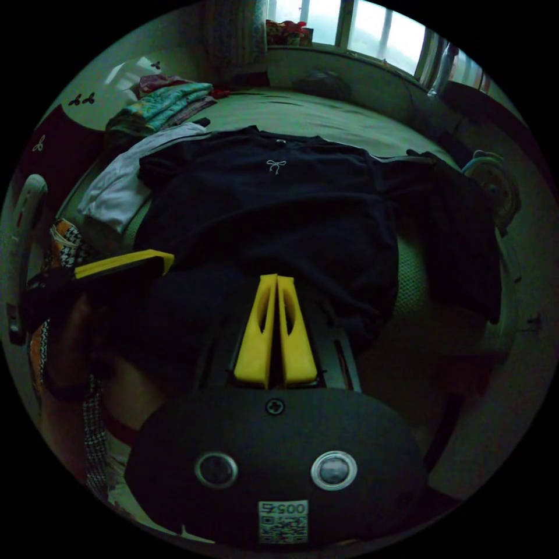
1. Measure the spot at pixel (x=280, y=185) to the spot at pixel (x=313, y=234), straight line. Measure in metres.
0.123 metres.
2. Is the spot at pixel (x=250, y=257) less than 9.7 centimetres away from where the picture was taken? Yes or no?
No.
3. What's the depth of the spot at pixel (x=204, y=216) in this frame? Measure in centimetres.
23.6 centimetres.
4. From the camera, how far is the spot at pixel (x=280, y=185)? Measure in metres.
0.264 metres.
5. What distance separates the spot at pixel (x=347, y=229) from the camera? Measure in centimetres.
22.5 centimetres.
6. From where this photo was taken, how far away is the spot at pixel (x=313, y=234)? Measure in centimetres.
22.5 centimetres.
